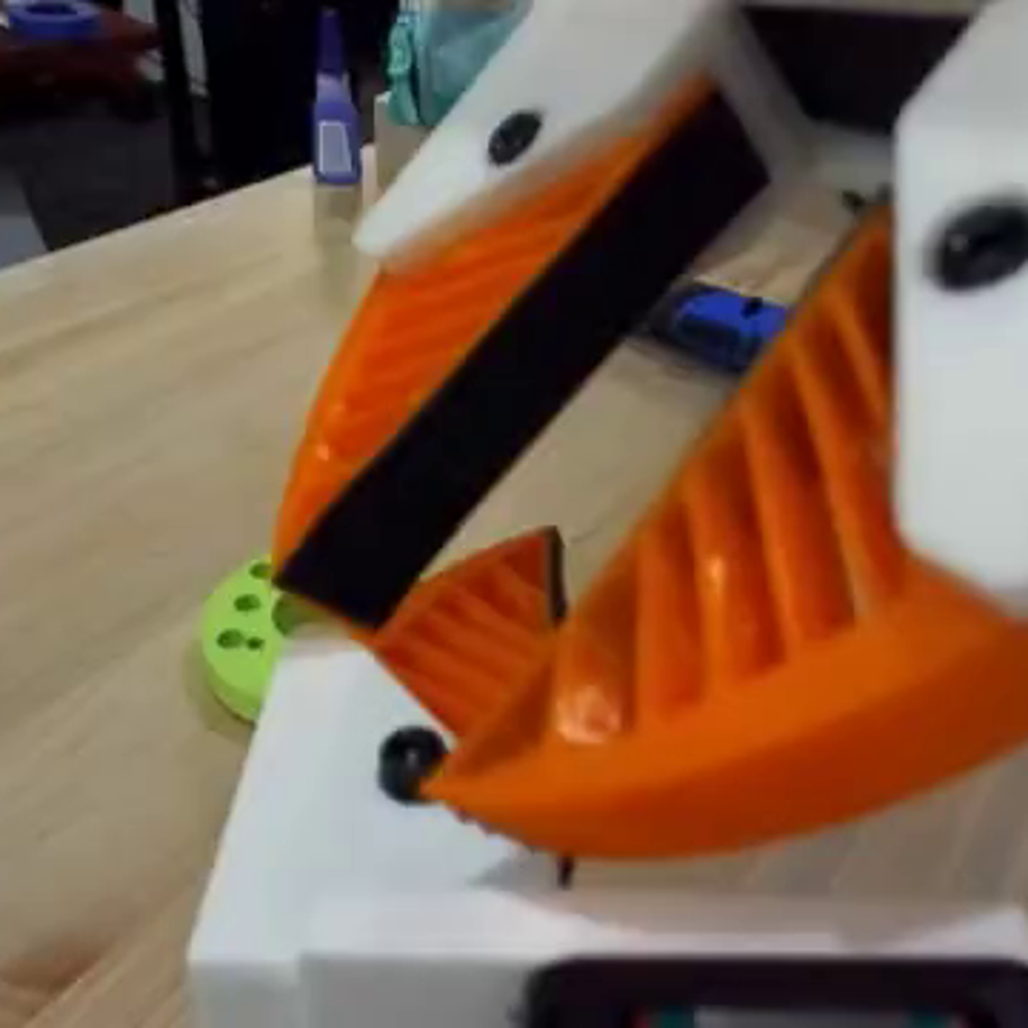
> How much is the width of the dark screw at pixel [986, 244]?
about 0.011 meters
